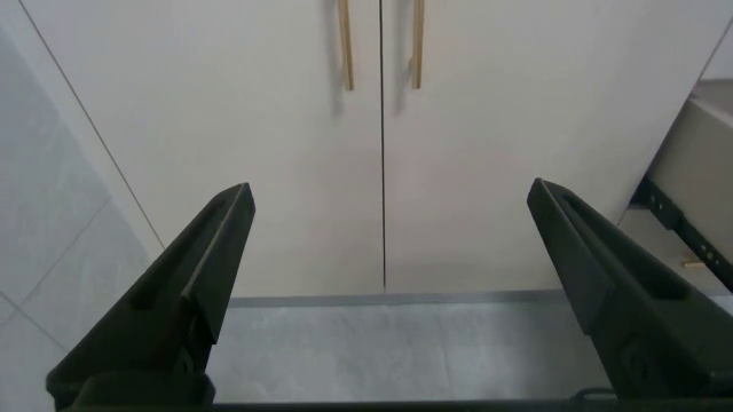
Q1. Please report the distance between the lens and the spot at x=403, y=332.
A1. 75.1 cm

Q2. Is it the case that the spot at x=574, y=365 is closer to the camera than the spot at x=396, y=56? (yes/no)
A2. No

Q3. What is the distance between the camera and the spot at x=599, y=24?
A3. 38.8 cm

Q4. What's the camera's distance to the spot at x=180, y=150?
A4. 48.8 cm

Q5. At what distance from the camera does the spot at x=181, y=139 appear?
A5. 47.8 cm

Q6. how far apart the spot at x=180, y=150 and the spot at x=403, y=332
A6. 52.7 cm

